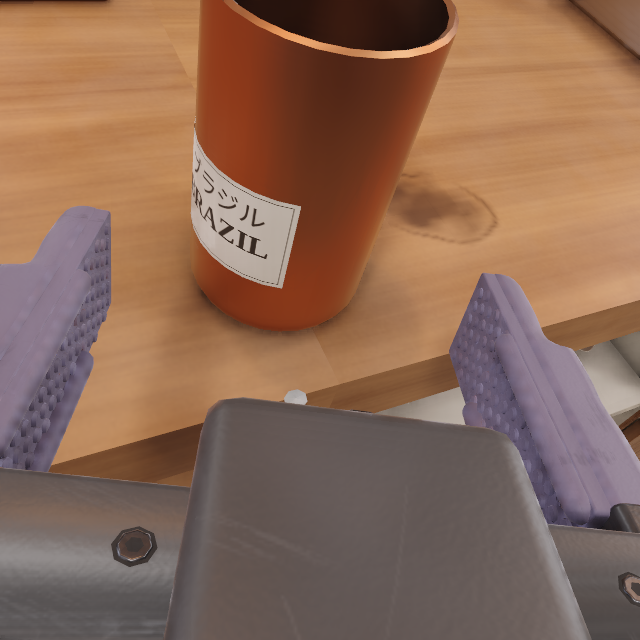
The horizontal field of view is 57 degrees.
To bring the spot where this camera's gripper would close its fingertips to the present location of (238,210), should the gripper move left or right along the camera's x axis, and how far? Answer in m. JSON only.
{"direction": "left", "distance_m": 0.020}

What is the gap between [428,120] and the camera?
35.7 cm

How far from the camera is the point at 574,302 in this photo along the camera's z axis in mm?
286

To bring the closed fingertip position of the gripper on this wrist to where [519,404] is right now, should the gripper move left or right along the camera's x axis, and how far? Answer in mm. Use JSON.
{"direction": "right", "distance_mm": 47}

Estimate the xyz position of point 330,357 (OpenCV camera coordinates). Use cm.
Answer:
(0.4, 1.5, 23.8)

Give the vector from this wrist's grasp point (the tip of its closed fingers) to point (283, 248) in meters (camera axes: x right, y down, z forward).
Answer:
(-0.006, -0.015, 0.041)

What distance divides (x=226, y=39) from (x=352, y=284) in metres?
0.107

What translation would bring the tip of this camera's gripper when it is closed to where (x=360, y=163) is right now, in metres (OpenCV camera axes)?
(0.019, -0.037, 0.017)

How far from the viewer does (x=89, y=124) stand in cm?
29.3

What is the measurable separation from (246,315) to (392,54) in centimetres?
11.5

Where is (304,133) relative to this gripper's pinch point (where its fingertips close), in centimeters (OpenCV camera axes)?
(0.2, -4.3, 0.5)

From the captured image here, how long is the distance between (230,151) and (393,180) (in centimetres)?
5.4

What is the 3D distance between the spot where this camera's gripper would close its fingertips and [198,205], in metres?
0.071

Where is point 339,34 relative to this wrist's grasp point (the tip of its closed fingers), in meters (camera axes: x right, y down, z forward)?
(0.014, -0.093, 0.053)

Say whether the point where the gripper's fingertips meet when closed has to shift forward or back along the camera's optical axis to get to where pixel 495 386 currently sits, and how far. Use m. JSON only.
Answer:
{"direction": "back", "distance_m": 0.019}

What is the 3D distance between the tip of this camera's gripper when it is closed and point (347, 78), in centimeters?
5.5

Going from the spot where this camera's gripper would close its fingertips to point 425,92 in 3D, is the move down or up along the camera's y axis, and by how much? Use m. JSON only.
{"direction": "up", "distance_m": 0.056}

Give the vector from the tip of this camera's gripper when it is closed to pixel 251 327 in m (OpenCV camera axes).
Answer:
(-0.021, 0.012, 0.081)

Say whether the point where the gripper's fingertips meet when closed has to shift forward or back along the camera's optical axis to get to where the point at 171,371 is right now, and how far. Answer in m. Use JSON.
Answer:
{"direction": "forward", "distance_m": 0.061}

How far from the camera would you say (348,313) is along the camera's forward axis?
253mm
